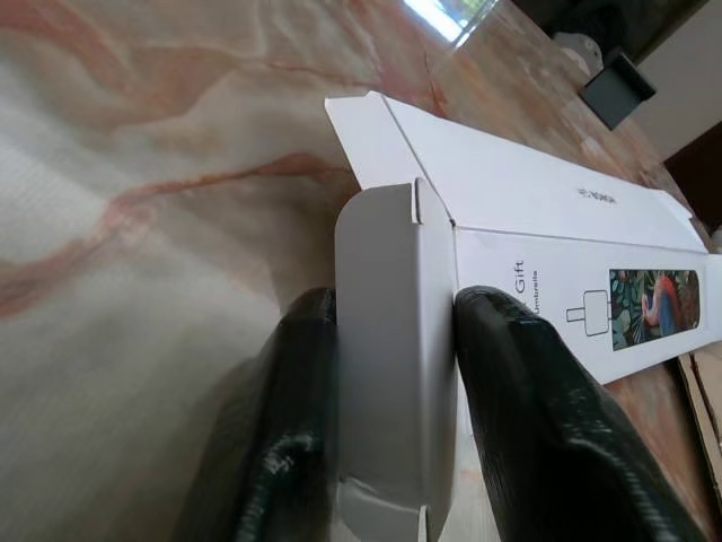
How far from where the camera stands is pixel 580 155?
397mm

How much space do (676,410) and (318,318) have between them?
0.22m

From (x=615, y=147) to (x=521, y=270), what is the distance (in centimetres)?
46.9

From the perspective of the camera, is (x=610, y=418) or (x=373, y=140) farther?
(x=373, y=140)

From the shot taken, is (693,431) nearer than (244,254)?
No

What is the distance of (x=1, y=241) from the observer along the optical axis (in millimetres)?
89

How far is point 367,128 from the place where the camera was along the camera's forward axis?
145 mm

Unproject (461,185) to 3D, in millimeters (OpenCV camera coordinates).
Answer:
(32, -26, 149)

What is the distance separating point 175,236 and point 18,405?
0.161 feet

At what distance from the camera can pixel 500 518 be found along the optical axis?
77 mm

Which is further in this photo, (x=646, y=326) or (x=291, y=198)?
(x=646, y=326)

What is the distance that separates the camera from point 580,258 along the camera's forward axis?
6.75 inches

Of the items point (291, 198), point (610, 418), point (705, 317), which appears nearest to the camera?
point (610, 418)

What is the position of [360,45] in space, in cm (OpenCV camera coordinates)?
(-0.2, -12.0, 24.8)

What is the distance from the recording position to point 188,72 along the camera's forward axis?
5.94 inches

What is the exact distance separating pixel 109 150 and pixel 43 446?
7.2 cm

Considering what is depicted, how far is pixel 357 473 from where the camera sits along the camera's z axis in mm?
85

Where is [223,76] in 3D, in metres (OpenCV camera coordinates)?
(-0.049, -0.067, 0.161)

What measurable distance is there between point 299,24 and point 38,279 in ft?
0.59

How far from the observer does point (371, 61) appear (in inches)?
9.64

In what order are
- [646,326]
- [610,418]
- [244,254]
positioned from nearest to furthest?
[610,418], [244,254], [646,326]

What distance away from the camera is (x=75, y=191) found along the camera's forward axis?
0.340 ft
